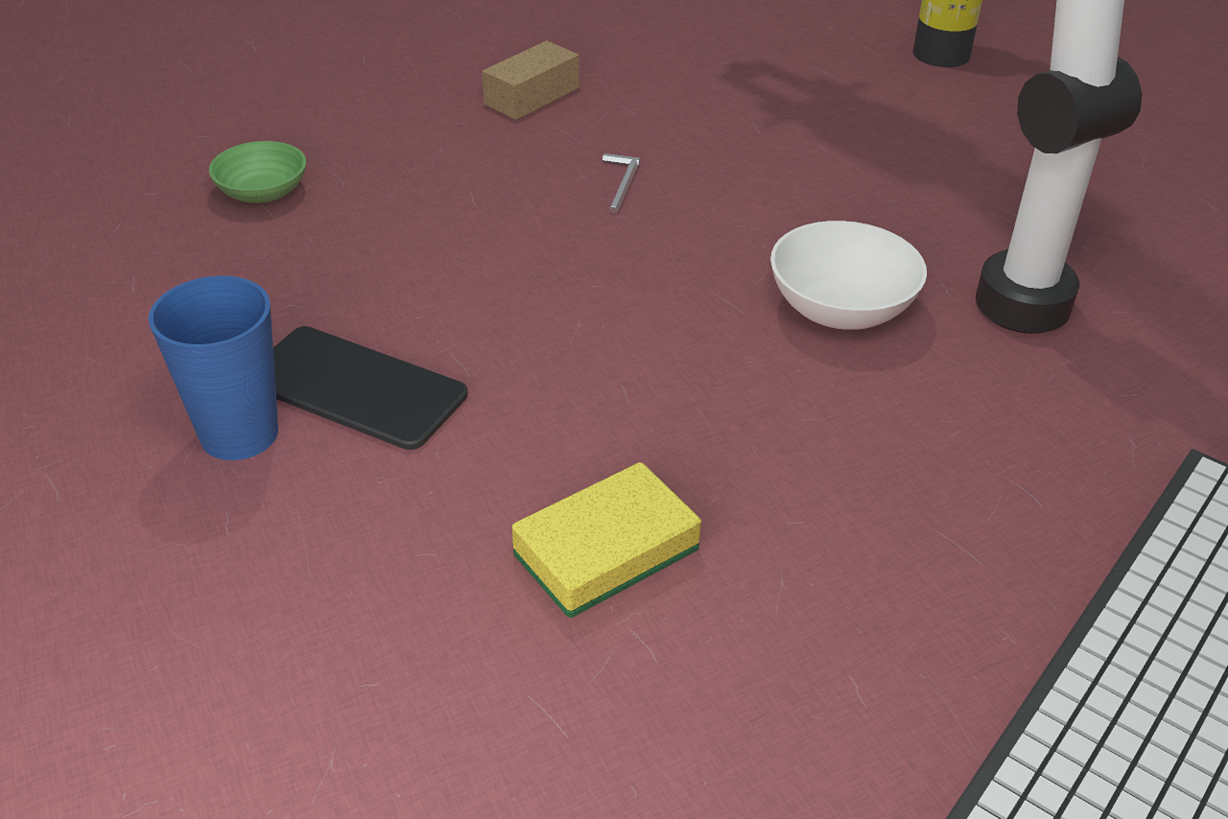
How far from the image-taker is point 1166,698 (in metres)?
0.733

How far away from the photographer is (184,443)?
0.903 meters

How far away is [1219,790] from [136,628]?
2.038 feet

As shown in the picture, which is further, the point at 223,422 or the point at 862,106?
the point at 862,106

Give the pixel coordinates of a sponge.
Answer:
(605, 538)

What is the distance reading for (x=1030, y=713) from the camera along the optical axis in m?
0.728

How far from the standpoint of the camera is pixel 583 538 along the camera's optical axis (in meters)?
0.803

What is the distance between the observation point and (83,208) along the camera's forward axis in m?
1.124

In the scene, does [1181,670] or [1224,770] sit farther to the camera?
[1181,670]

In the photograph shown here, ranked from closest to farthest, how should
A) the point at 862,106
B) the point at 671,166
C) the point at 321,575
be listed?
the point at 321,575 < the point at 671,166 < the point at 862,106

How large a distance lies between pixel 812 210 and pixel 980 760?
55.9 centimetres

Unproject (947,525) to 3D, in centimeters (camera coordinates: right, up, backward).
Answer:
(22.0, -7.6, -85.6)

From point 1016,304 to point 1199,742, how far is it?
386mm

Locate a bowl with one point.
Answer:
(847,273)

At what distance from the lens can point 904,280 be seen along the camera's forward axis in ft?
3.364

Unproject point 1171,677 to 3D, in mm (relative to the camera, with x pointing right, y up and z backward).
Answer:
(321, -154, -745)

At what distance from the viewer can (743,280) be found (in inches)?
41.68

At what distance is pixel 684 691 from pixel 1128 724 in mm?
248

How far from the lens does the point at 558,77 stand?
1.269m
